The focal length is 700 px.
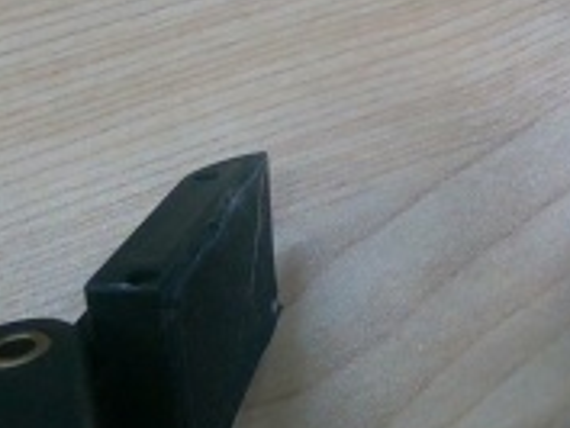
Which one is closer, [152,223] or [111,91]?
[152,223]

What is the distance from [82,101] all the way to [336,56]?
0.149ft

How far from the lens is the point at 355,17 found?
0.430ft

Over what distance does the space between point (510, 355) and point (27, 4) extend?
11.2 centimetres

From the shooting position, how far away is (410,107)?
0.395 feet

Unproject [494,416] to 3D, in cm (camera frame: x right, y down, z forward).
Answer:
(2.9, 2.9, 9.6)

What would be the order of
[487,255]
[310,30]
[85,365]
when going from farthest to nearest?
1. [310,30]
2. [487,255]
3. [85,365]

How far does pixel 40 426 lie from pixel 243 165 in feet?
0.14

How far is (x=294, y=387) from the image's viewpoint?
0.10 metres

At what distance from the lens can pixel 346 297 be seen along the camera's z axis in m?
0.11

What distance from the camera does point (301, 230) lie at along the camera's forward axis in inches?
4.47

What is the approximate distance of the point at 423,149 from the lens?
0.381ft

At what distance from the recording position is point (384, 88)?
12.3 cm

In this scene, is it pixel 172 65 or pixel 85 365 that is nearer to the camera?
pixel 85 365

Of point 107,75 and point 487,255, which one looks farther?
point 107,75

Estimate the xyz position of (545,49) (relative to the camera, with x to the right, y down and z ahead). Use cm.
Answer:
(4.8, -3.0, 12.1)

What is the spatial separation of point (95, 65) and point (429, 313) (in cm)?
7.6

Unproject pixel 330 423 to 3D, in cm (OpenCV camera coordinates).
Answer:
(0.7, 2.9, 10.0)

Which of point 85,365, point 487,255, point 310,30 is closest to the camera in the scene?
point 85,365

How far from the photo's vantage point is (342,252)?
4.35 inches

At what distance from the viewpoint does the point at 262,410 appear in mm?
102
